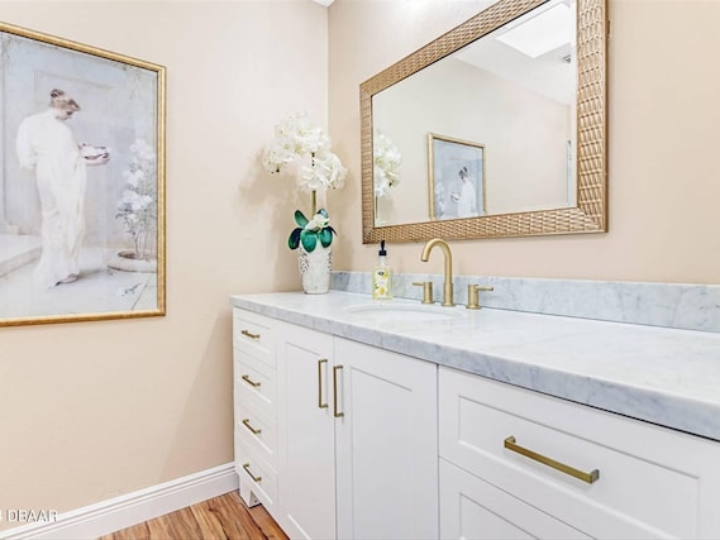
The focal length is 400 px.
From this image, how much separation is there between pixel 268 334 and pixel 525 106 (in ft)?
3.69

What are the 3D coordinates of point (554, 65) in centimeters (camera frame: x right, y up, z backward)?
(54, 57, -111)

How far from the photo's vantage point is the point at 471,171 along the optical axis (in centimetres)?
139

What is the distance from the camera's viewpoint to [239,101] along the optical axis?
1.88m

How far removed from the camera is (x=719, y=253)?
2.76ft

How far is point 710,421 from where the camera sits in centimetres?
45

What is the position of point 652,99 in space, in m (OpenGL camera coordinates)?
(0.68, 0.40, -0.93)

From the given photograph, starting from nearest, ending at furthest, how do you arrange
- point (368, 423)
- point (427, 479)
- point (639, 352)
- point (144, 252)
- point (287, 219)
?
point (639, 352) < point (427, 479) < point (368, 423) < point (144, 252) < point (287, 219)

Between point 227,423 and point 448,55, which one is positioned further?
point 227,423

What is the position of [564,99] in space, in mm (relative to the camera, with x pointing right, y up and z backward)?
(555, 463, -1086)

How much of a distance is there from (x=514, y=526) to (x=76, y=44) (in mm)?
1979

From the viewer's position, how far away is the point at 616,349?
709 mm

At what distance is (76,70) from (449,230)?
1.49 m

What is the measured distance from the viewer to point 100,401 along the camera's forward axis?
1569 millimetres

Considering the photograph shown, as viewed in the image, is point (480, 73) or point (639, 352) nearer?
point (639, 352)

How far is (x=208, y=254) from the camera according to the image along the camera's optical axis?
1800 millimetres

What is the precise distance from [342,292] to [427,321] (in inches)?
34.9

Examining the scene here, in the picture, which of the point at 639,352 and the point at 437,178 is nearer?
the point at 639,352

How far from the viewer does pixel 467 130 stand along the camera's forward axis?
1.39 metres

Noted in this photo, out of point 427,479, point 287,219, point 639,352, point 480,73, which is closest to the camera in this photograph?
point 639,352

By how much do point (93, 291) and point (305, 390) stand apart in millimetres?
950

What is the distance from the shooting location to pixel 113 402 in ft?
5.23

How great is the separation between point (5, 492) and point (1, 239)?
2.87 ft
